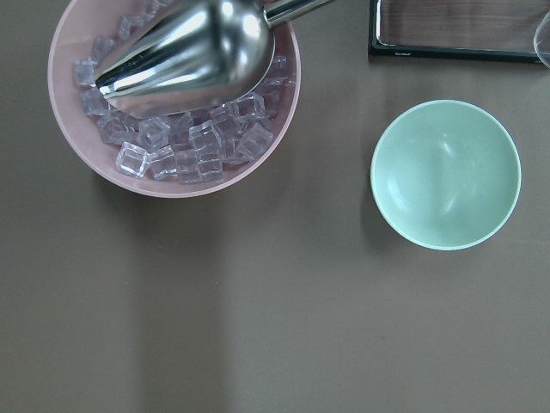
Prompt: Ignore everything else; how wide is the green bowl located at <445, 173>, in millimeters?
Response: 134

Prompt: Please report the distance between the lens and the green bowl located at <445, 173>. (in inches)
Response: 15.6

